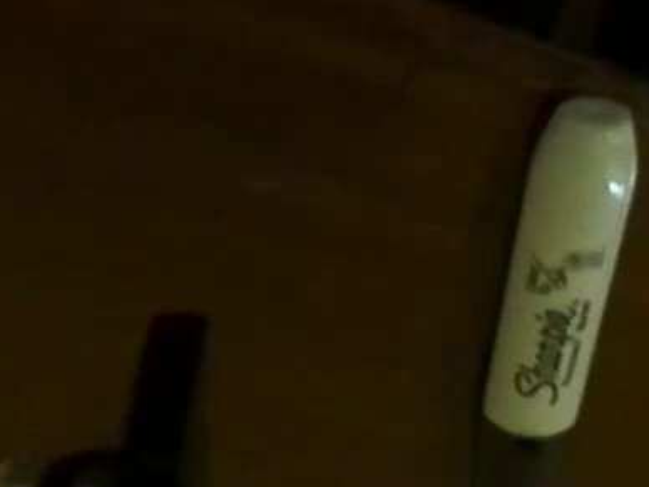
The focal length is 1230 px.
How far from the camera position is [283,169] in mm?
248

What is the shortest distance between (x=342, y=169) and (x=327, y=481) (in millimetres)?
109

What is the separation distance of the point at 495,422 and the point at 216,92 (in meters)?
0.101

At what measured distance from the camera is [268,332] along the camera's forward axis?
0.284 meters

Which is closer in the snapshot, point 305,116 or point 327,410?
point 305,116

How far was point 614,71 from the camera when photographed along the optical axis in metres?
0.229

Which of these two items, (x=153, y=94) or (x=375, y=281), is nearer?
(x=153, y=94)

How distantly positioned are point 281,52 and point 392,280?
0.062 metres

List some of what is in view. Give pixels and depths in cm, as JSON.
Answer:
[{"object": "marker", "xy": [559, 281], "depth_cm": 24.4}]

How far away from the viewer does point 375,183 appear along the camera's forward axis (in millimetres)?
247

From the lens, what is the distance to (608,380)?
0.281 meters

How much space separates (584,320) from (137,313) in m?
0.102

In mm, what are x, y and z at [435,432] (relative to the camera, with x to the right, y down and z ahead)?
(27, 46, 302)

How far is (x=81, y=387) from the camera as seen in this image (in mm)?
308

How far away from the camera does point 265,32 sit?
22.5cm

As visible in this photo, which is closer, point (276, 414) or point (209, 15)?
point (209, 15)

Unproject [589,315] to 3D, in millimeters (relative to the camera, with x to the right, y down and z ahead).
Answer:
(54, 15, 252)

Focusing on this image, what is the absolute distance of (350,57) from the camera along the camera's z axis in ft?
0.743
